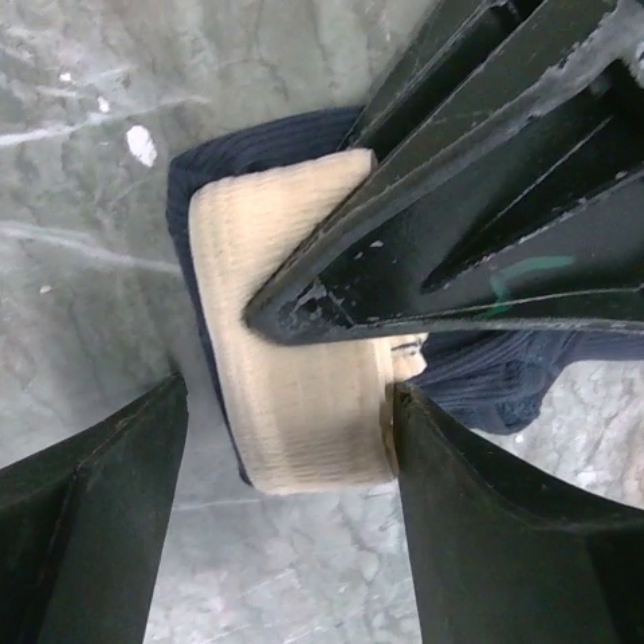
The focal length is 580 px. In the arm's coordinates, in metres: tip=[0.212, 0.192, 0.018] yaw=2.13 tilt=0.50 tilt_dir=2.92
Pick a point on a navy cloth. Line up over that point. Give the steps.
Navy cloth: pixel (491, 372)
Where the gripper would land: (284, 392)
Error right in the image ≈ 0.054 m
Error up in the image ≈ 0.002 m
Image right, in the arm's axes = (cos(yaw), sin(yaw)) = (cos(2.13), sin(2.13)) = (-0.531, 0.848)
Image up, in the arm's axes = (-sin(yaw), cos(yaw)) = (-0.848, -0.531)
Move = error right × image right + error up × image up = 0.054 × (-0.531, 0.848) + 0.002 × (-0.848, -0.531) = (-0.030, 0.045) m
Target = tip + move = (0.212, 0.192) + (-0.030, 0.045) = (0.182, 0.237) m
Distance to move = √((-0.030)² + 0.045²) = 0.054 m
Lined up already (within 0.02 m)? 0.054 ≥ 0.02, so no
